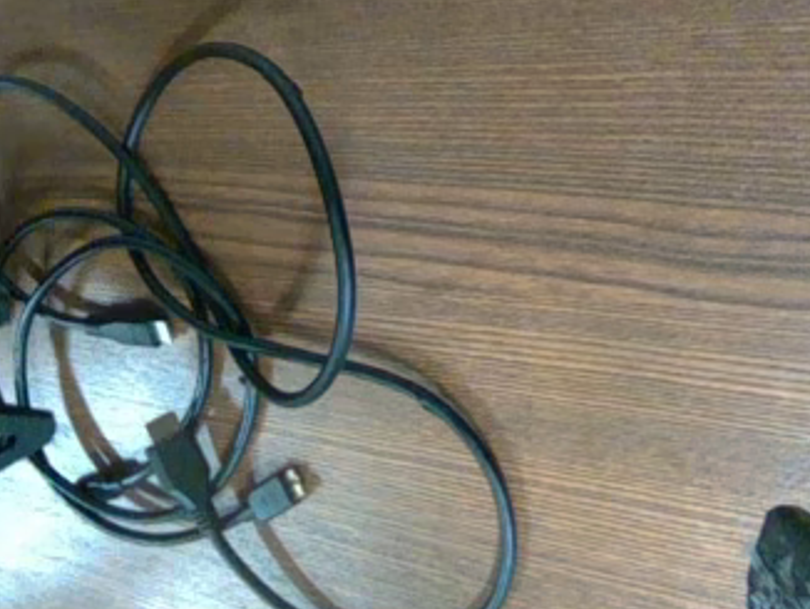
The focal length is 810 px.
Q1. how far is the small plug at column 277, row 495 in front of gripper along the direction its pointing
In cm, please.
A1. 18.5

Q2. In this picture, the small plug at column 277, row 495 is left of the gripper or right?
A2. left

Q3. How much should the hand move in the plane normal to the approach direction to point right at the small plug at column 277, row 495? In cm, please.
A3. 3.7 to the left / 15.7 down

